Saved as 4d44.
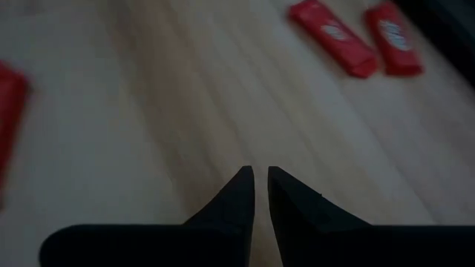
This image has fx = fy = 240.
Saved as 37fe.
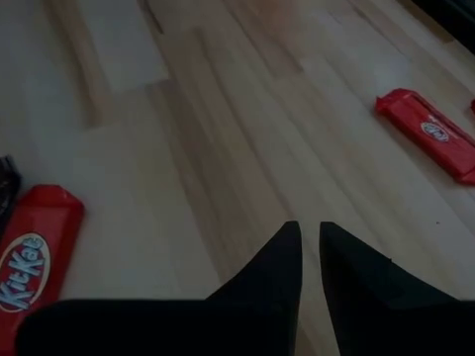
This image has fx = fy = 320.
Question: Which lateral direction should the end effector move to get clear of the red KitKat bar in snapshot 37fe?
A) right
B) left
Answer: A) right

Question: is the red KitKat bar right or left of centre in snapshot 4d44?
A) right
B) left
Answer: A) right

